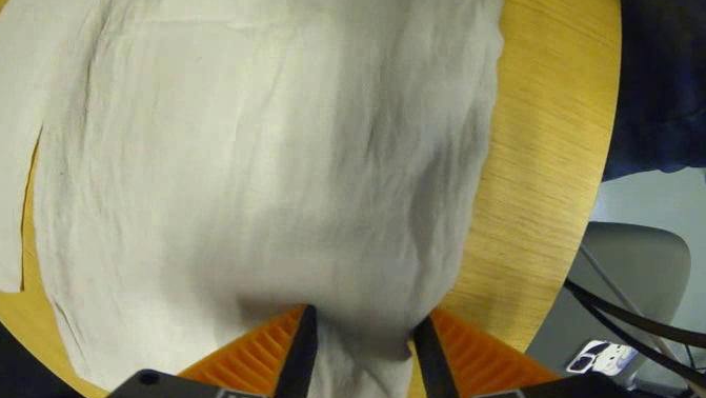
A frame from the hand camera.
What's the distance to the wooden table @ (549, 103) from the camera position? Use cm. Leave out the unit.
11.8
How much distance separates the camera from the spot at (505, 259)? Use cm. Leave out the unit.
12.8
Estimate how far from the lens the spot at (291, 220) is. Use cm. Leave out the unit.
13.1
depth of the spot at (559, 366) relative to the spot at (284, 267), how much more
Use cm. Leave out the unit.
25.3
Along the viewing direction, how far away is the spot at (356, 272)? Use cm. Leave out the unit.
13.1
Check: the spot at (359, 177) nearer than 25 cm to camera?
yep
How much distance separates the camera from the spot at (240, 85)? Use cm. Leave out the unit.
12.5
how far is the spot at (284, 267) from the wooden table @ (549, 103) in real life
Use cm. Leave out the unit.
13.5
